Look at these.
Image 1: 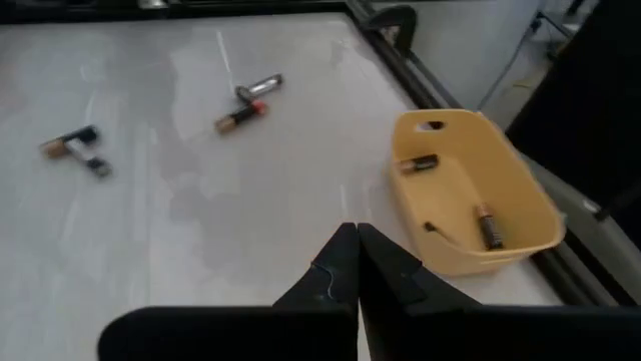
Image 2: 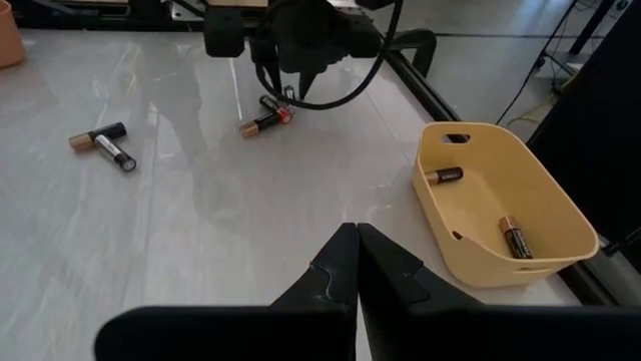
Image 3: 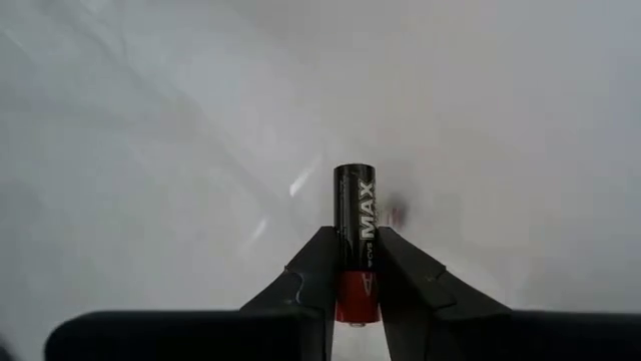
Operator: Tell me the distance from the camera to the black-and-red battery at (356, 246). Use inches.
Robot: Estimated at 3.6 in.
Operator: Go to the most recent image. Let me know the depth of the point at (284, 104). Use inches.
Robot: 9.7 in.
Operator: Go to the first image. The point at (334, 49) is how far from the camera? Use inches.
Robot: Approximately 19.5 in.
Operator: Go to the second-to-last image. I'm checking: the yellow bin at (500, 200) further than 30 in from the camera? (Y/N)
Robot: N
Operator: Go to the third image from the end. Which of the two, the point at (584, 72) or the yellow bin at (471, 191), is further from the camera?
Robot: Probably the point at (584, 72).
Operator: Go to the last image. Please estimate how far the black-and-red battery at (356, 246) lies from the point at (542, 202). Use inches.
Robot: roughly 7.1 in
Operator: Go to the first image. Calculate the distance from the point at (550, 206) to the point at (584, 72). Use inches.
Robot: I'd say 51.3 in.
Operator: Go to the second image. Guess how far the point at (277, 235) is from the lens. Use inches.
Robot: 11.0 in from the camera.
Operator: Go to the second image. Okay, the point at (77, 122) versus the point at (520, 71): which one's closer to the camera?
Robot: The point at (77, 122) is closer to the camera.
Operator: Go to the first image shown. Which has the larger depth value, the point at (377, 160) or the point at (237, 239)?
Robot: The point at (377, 160) is more distant.
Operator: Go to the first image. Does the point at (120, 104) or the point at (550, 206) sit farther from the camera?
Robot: My answer is the point at (120, 104).
